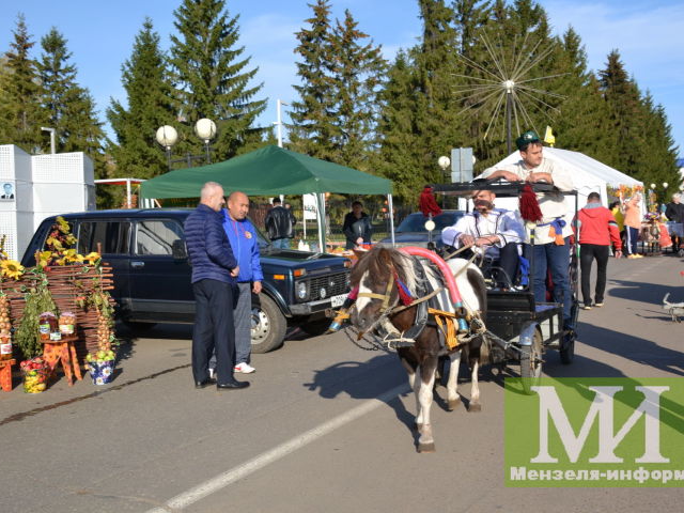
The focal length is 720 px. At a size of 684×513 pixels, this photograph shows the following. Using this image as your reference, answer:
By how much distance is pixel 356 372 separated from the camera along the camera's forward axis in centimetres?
849

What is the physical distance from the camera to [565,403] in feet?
21.8

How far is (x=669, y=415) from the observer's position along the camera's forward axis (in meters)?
6.24

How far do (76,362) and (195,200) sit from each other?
18813 millimetres

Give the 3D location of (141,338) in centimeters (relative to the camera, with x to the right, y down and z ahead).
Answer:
(-328, 134, 1186)

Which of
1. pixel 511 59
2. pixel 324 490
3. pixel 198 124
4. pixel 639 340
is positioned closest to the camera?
pixel 324 490

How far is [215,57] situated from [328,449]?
43.0 m

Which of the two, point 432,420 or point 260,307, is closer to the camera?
point 432,420

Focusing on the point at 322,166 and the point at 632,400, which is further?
the point at 322,166

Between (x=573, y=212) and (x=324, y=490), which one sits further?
(x=573, y=212)

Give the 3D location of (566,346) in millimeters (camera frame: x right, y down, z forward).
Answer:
(2579, 1035, 8251)

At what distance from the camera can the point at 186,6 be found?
147 feet

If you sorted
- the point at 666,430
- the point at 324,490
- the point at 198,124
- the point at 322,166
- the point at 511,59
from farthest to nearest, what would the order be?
the point at 511,59 → the point at 198,124 → the point at 322,166 → the point at 666,430 → the point at 324,490

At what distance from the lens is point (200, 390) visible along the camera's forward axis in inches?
314

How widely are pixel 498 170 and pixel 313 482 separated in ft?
13.5

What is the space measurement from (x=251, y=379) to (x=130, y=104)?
48.1 meters

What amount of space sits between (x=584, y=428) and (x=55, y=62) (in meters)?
54.1

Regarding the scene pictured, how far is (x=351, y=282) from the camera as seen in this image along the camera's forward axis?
5171mm

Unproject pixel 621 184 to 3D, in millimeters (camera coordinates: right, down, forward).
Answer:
(13517, -3489, 34780)

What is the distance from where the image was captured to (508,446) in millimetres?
5536

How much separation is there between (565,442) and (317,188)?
9656 millimetres

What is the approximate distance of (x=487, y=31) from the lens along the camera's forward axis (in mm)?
56306

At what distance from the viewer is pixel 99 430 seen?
650 cm
